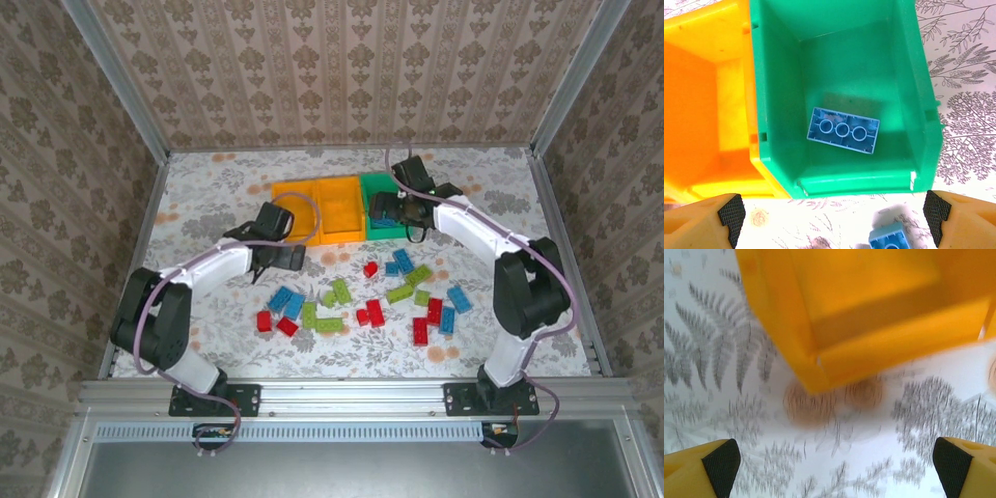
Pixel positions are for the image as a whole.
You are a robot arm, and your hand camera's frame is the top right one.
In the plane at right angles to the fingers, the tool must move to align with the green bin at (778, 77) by 1.8 inches left and 1.4 inches up.
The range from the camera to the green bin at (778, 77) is 6.7 inches.
